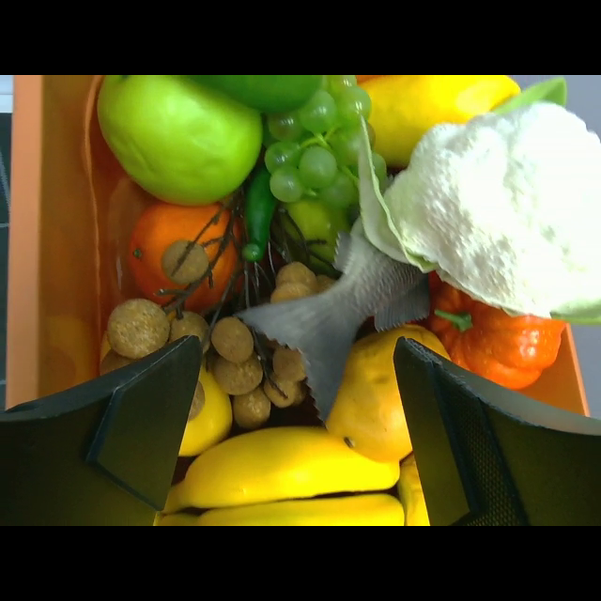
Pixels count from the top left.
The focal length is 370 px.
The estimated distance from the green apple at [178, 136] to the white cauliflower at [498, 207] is 13.7 cm.
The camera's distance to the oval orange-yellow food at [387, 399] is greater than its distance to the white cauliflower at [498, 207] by 4.4 cm.
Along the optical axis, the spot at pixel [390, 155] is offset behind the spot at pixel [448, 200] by 8.3 cm.
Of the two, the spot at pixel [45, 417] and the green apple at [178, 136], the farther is the green apple at [178, 136].
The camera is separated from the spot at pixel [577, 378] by 21.5 cm.
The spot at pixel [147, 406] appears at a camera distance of 9.8 cm.
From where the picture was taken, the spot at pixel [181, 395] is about 12.6 cm away.
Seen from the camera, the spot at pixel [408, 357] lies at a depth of 13.1 cm.
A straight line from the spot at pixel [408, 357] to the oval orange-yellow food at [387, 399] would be 6.2 cm long.
